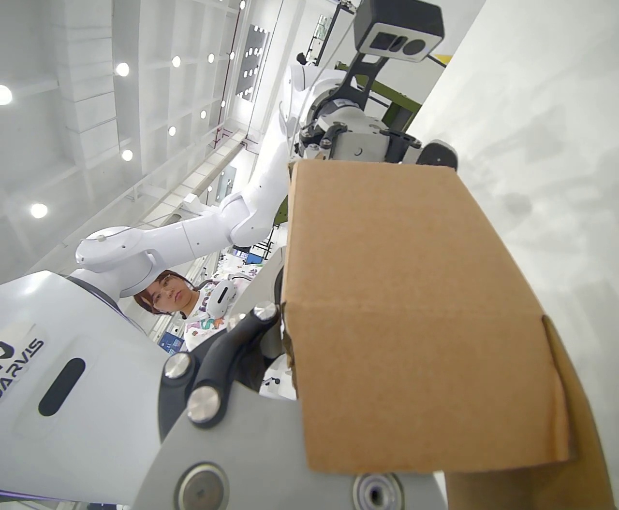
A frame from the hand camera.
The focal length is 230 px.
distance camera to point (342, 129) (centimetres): 21.5
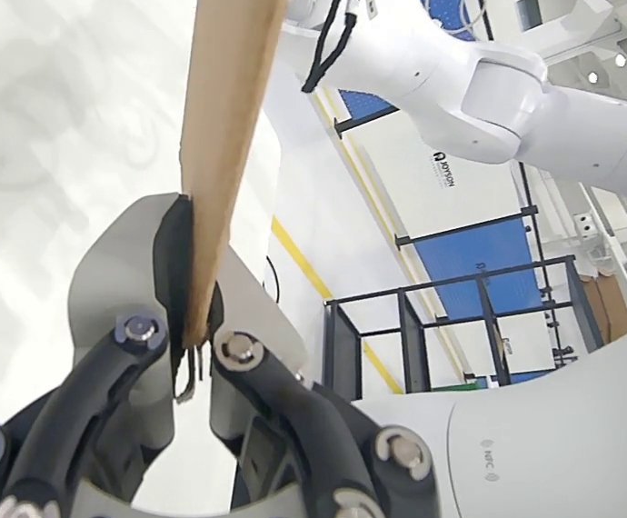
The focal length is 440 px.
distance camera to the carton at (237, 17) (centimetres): 7.2
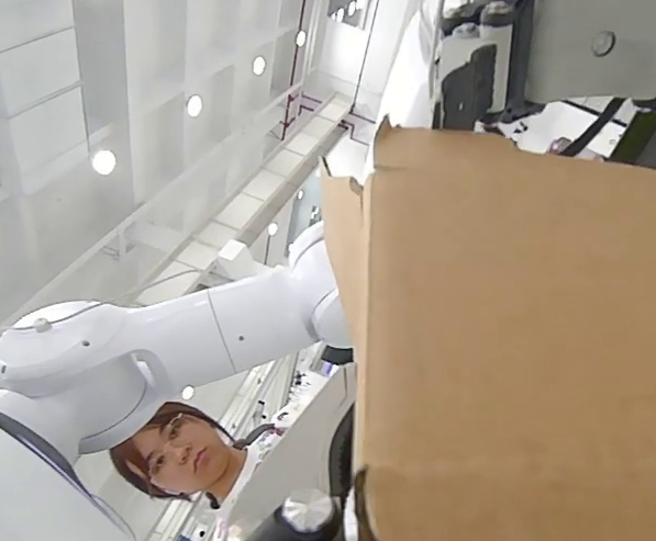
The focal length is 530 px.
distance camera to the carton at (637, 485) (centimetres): 6.2
